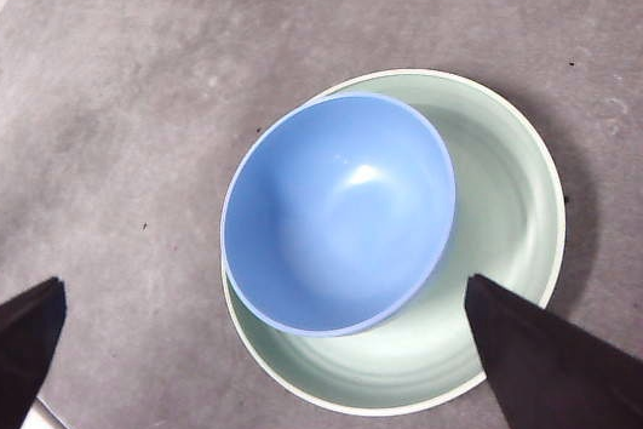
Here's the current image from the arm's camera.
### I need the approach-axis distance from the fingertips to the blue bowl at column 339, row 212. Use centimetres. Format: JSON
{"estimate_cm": 20.6}

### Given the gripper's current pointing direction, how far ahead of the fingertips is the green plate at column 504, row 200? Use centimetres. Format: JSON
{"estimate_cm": 16.7}

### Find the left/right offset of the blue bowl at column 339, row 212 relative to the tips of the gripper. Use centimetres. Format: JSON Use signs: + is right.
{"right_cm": 4.7}

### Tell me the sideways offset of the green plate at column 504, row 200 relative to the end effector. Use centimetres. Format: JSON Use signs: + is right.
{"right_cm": 13.0}

